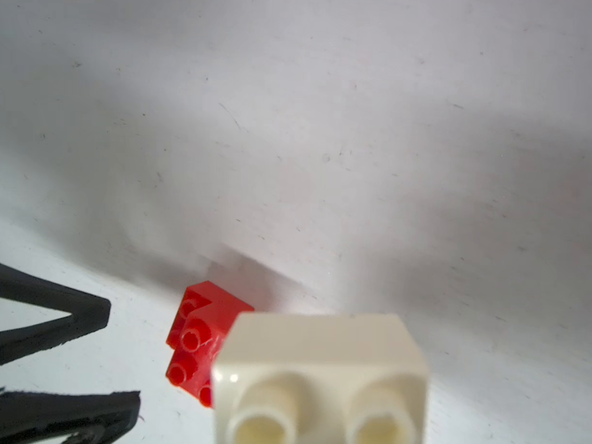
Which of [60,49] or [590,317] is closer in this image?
[590,317]

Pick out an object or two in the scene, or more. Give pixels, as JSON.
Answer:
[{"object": "cream-white brick", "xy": [318, 407]}]

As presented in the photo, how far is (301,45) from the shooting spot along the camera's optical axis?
164 millimetres

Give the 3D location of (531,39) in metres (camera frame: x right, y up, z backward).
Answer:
(0.102, 0.073, -0.141)

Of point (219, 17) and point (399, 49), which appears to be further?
point (219, 17)

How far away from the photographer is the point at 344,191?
15.9 centimetres

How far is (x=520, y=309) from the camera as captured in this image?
0.459 feet

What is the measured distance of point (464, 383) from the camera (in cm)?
14.5

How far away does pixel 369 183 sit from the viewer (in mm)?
156

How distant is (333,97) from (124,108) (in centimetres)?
11.7

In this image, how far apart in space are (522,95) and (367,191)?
77mm

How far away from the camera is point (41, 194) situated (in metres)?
0.202

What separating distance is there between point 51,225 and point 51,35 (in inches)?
4.05

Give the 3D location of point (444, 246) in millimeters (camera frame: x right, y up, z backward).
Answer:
(70, -11, -148)

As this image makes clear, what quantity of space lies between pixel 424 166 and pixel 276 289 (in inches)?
3.59

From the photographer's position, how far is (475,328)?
0.144 metres

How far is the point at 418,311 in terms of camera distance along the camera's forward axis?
15.0cm
